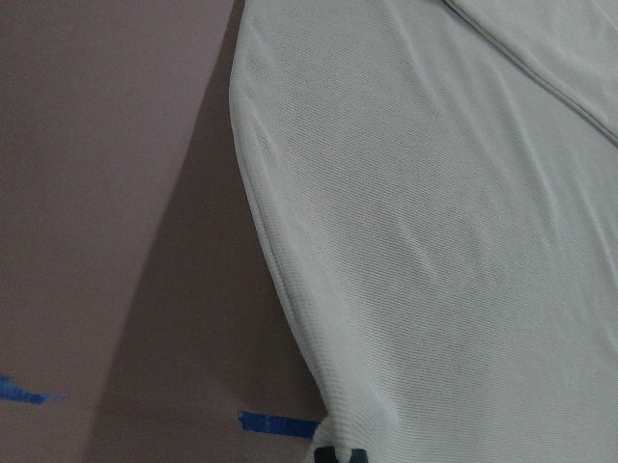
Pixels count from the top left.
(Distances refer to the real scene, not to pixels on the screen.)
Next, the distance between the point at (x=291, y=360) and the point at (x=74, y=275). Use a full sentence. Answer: Going straight from the point at (x=291, y=360) to the point at (x=74, y=275) covers 13.0cm.
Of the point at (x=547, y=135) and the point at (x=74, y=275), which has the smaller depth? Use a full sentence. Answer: In the comparison between the point at (x=547, y=135) and the point at (x=74, y=275), the closer to the camera is the point at (x=74, y=275).
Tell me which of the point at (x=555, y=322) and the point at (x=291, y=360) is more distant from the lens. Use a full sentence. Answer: For the point at (x=555, y=322) versus the point at (x=291, y=360), the deeper object is the point at (x=555, y=322).
